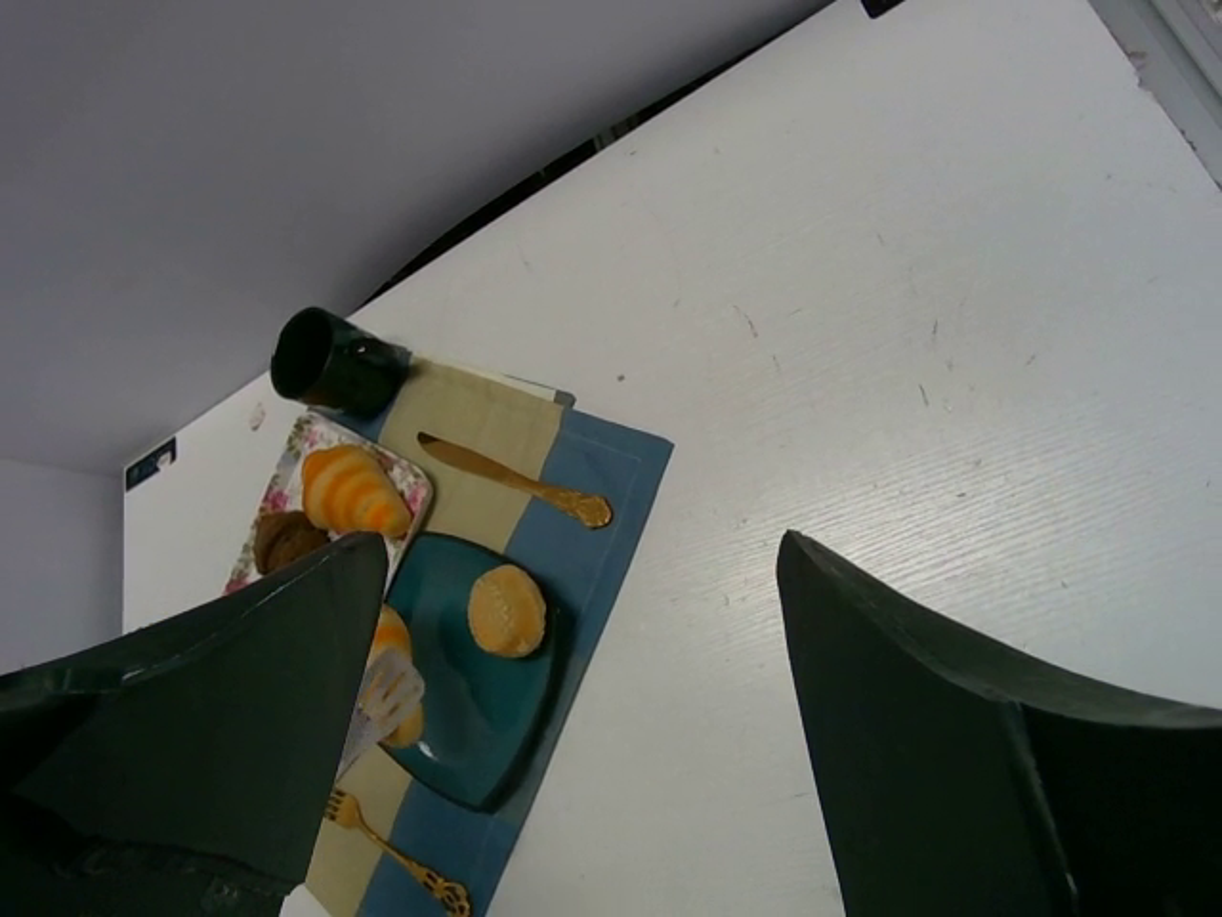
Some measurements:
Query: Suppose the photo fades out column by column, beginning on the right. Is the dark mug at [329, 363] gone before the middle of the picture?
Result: No
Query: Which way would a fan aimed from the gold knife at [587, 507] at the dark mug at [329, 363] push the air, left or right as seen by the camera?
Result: Left
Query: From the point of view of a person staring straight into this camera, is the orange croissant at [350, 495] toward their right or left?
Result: Right
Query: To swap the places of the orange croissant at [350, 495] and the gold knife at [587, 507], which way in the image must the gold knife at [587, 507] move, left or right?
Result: Left
